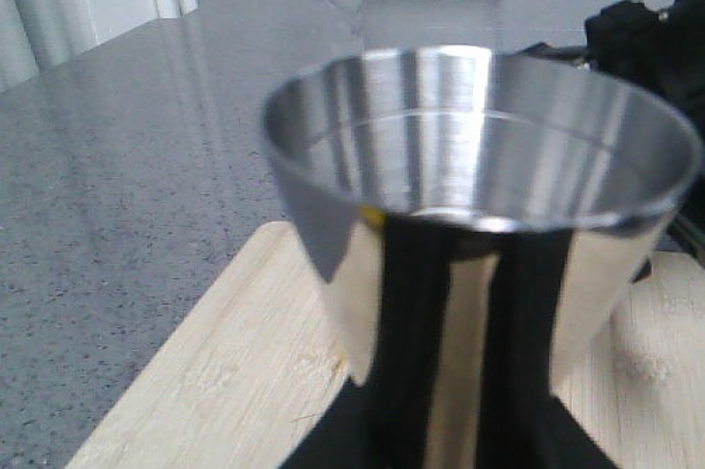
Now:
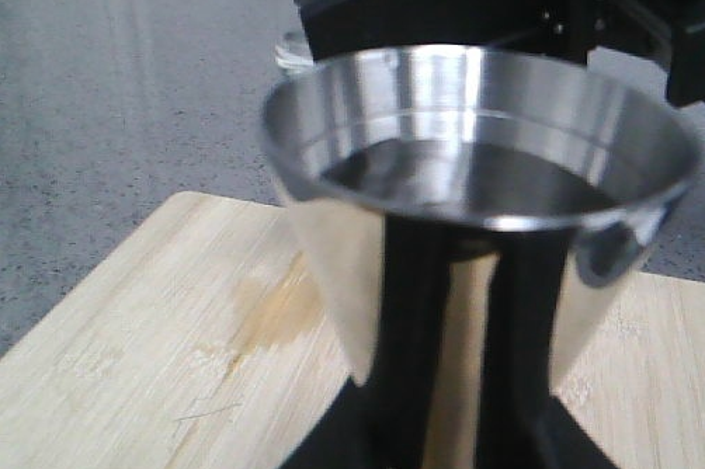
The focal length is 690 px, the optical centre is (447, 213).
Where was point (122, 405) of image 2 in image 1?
[245, 411]
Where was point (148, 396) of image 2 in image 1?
[265, 402]
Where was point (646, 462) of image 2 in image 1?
out of view
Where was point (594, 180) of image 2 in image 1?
moved
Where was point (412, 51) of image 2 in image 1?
moved
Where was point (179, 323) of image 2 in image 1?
[282, 337]
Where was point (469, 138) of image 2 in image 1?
moved
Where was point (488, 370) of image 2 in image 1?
on the gripper
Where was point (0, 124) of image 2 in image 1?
[97, 179]
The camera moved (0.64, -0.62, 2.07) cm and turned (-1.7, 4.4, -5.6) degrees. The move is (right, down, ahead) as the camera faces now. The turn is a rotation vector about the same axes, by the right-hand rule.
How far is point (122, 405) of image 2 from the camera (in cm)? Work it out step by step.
Match in image 1: (245, 411)
Lens distortion: small
Without the rotation = (245, 411) rotated by (1.7, -4.4, 5.6) degrees = (170, 370)
Shift in x = 170 − 122 = 48 px
Pixels from centre = 170 − 447 = -277 px
Depth = (focal length × move right − pixels from centre × move ahead) ÷ shift = (690 × 0.64 − (-277) × 2.07) ÷ 48 = (441.6 − (-573.39)) ÷ 48 = 1014.99 ÷ 48 = 21.1 cm
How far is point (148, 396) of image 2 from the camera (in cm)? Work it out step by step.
Match in image 1: (265, 402)
Lens distortion: small
Without the rotation = (265, 402) rotated by (1.7, -4.4, 5.6) degrees = (192, 363)
Shift in x = 192 − 148 = 44 px
Pixels from centre = 192 − 447 = -255 px
Depth = (focal length × move right − pixels from centre × move ahead) ÷ shift = (690 × 0.64 − (-255) × 2.07) ÷ 44 = (441.6 − (-527.85)) ÷ 44 = 969.45 ÷ 44 = 22.0 cm
